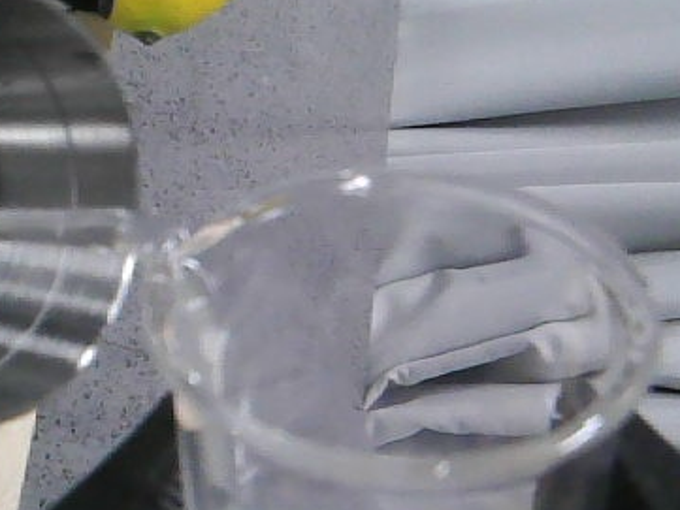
In this image, the depth of the spot at (181, 435) is roughly 0.103m.
Looking through the camera, the spot at (575, 175) is about 0.606m away.
The z-distance from the camera to the spot at (10, 151) is 0.120m.
In camera coordinates, the spot at (456, 143) has a depth of 0.660m.
